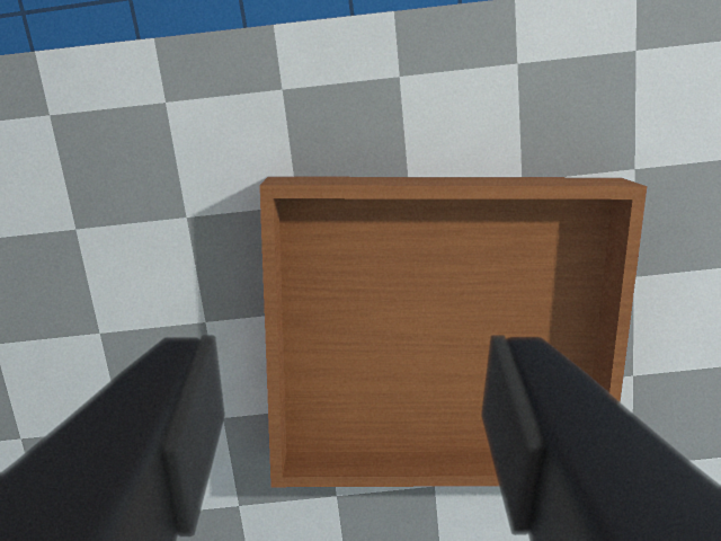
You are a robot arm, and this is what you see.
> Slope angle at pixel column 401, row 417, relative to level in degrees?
0°
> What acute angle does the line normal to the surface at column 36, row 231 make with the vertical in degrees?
0°
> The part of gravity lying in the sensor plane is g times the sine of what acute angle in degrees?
16°
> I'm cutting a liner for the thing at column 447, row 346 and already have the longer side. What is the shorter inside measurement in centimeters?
10.1 cm
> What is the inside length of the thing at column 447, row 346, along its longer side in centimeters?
11.5 cm
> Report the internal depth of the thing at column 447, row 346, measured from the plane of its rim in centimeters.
1.7 cm
